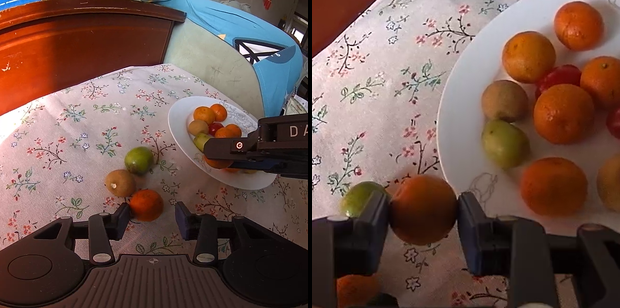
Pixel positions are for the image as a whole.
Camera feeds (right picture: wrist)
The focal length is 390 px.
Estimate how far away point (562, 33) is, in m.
0.23
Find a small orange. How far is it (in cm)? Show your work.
Location: (423, 213)
Edges: (423, 245), (425, 174)
Apparent span = √((425 − 423)² + (245 − 174)²) = 71 px
Real span ≈ 2.5 cm
Depth = focal length × real span ÷ apparent span = 390 × 2.5 ÷ 71 = 13.7 cm
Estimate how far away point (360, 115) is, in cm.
31.2
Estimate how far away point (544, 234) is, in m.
0.09
